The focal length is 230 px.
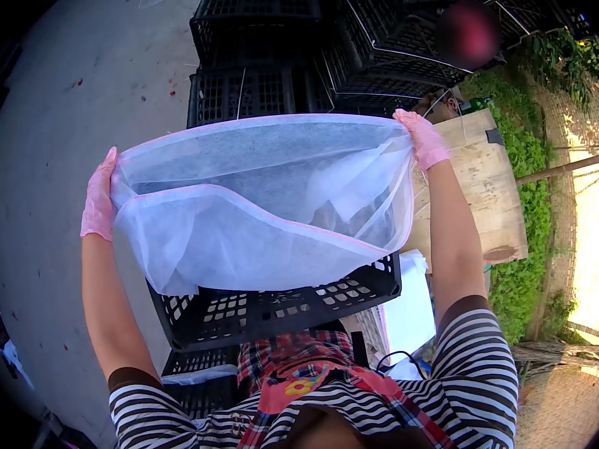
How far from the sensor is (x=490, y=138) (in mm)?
786

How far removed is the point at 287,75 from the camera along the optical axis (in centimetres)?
86.6

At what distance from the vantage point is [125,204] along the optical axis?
0.294 m

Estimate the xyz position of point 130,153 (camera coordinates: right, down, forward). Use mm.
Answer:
(-298, -129, 309)

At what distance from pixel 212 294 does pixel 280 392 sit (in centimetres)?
42.1

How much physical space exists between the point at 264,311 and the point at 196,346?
16.2 cm

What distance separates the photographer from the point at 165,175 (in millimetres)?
329

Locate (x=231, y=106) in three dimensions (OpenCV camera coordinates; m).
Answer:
(-0.284, -0.492, 0.839)

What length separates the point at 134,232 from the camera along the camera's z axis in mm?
302

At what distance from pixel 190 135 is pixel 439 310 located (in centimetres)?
45.4

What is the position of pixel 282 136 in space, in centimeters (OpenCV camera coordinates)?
(-2.8, -14.4, 35.7)

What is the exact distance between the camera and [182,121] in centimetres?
108.5

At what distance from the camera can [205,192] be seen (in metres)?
0.356

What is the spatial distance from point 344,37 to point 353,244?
732 millimetres

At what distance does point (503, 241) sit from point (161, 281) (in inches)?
51.48

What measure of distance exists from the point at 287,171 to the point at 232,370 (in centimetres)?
67.2

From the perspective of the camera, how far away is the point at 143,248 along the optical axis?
30.5 centimetres

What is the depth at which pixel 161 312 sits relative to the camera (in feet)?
1.093
